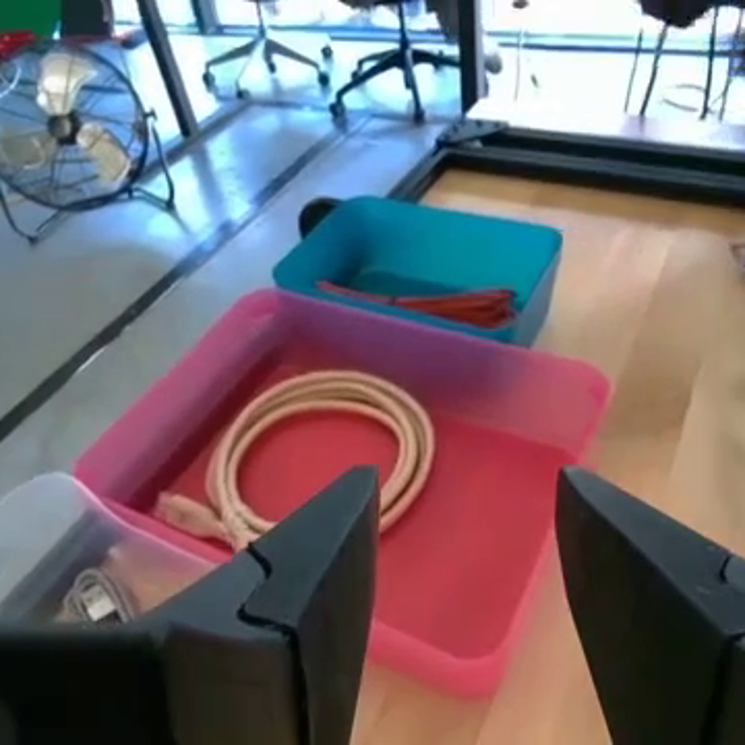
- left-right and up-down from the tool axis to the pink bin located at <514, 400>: Right by 6.0 centimeters; down by 10.5 centimeters
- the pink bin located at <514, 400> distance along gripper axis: 30.6 centimeters
